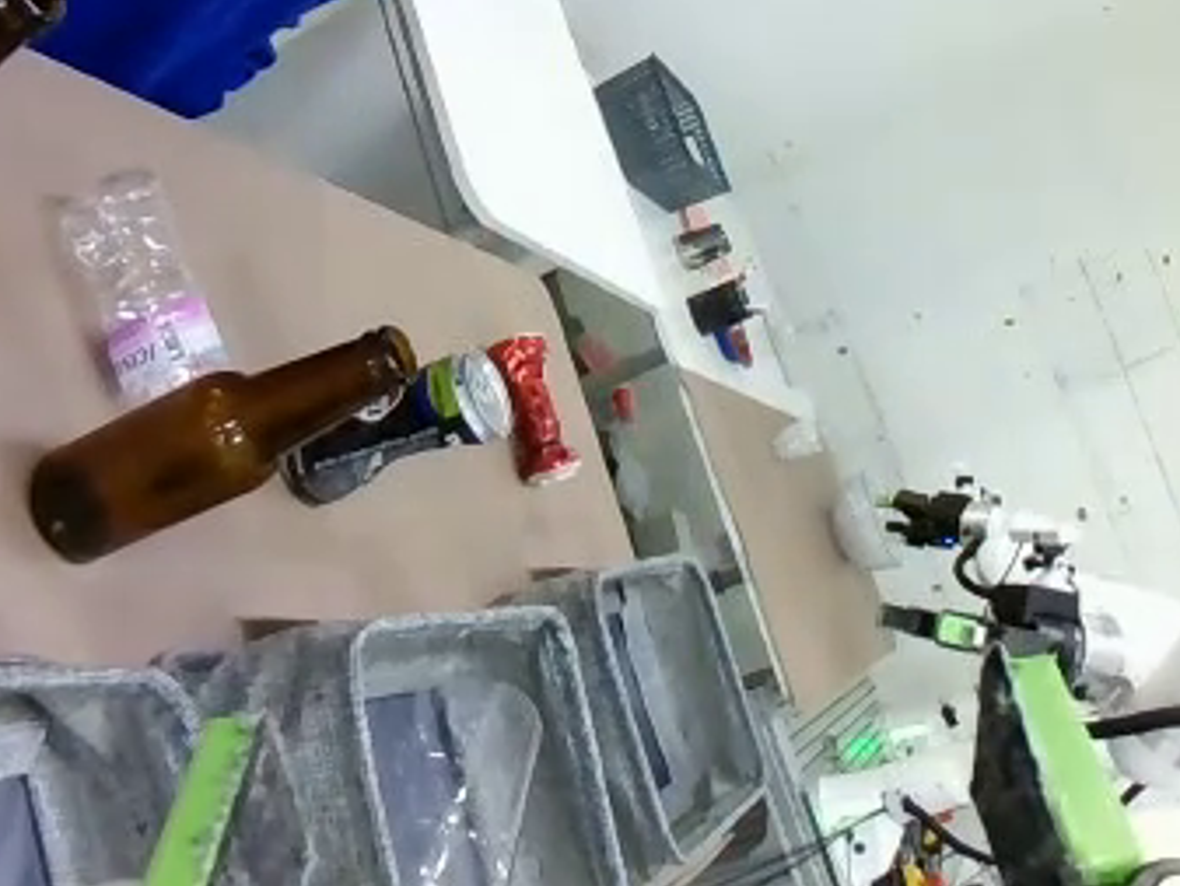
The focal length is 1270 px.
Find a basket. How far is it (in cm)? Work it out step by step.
Pixel: (656, 124)
Edges: (633, 67), (688, 204)
Apparent span = √((688 - 633)² + (204 - 67)²) = 148 px
Physical span ≈ 26.7 cm
Distance = focal length · physical span / apparent span = 1270 · 26.7 / 148 = 229.1 cm
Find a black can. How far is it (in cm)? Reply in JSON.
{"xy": [453, 404], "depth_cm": 70.2}
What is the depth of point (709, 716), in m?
1.11
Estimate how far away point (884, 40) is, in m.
3.24
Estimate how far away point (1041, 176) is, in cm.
347.4
